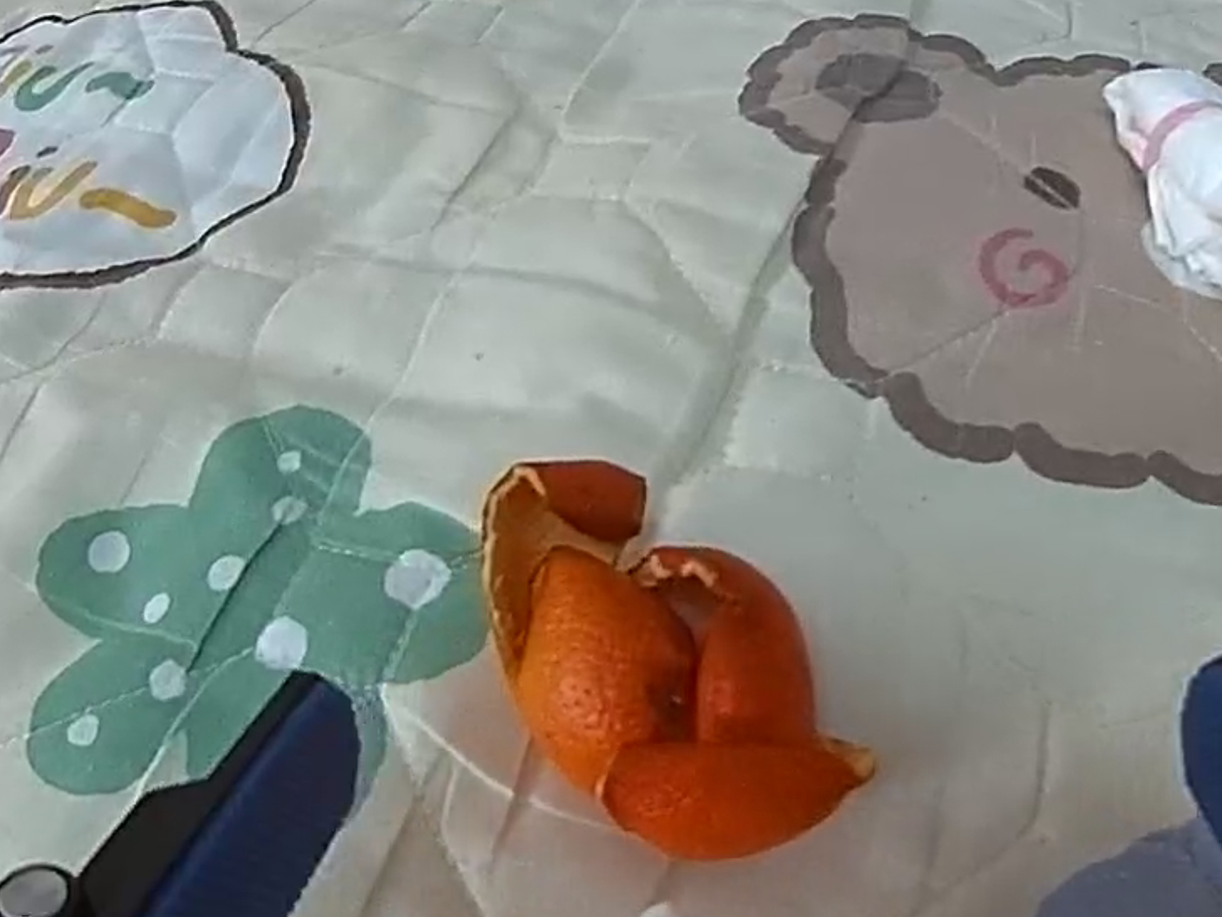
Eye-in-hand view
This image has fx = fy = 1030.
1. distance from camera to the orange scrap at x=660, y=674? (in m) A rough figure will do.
0.14 metres
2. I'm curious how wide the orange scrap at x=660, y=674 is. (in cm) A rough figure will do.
4 centimetres
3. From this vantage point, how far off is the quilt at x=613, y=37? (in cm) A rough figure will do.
30 centimetres
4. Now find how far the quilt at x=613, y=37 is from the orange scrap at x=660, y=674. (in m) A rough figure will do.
0.22 metres
